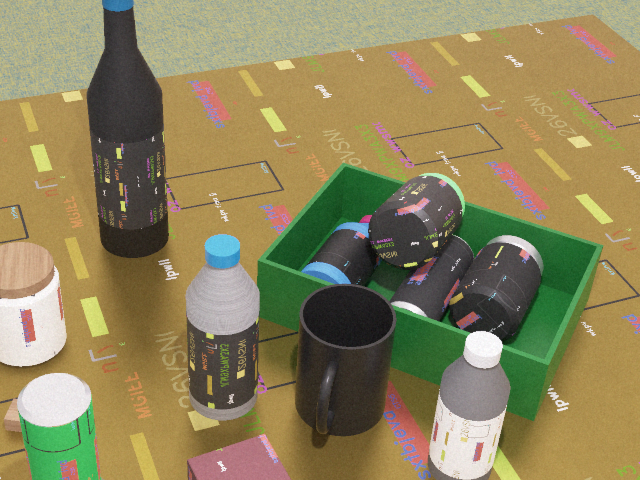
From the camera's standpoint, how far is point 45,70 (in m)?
3.27

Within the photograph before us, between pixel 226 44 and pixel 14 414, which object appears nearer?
pixel 14 414

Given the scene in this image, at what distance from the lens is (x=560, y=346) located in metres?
1.01

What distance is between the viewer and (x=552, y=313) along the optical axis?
1122mm

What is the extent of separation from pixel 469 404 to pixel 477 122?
0.63m

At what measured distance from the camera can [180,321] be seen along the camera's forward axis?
1.09m

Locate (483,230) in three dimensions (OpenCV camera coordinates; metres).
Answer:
(0.178, -0.010, 1.154)

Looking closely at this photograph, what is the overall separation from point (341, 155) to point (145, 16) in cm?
242.1

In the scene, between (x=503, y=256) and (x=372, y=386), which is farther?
(x=503, y=256)

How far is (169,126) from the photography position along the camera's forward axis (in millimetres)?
1374

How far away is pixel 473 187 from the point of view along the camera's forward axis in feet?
4.27

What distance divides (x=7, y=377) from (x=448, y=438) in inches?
16.72

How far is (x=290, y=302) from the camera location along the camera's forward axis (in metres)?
1.06

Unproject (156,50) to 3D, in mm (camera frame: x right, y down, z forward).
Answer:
(-526, -610, 3410)

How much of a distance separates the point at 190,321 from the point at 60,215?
35.6cm

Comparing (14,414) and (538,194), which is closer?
(14,414)

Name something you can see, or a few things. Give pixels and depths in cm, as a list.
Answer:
- bottle (127, 141): 106.8 cm

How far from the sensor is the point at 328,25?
3609mm
